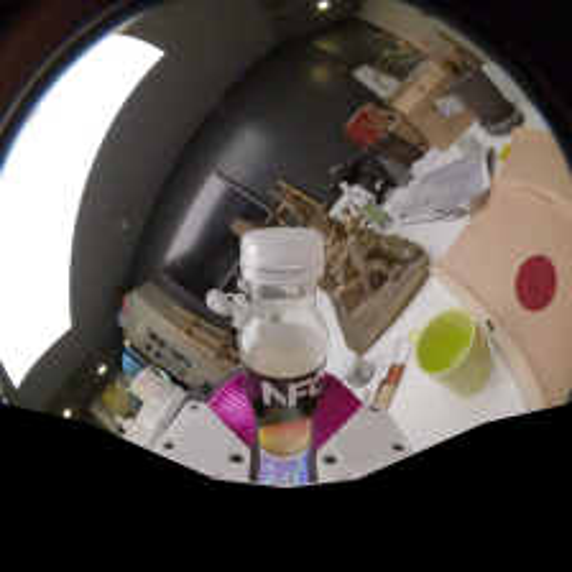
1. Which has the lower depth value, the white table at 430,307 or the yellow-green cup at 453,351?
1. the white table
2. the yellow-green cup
2. the yellow-green cup
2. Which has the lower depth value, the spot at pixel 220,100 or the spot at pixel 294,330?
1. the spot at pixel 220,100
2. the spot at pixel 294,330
2. the spot at pixel 294,330
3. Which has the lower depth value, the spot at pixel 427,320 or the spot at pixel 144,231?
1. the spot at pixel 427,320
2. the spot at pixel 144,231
1. the spot at pixel 427,320
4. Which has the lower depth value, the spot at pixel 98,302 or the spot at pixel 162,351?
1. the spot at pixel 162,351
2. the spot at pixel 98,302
2. the spot at pixel 98,302
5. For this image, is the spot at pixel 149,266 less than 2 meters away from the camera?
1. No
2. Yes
1. No
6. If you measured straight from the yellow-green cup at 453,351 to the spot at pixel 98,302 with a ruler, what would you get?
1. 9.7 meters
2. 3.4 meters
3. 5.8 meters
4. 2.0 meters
2. 3.4 meters
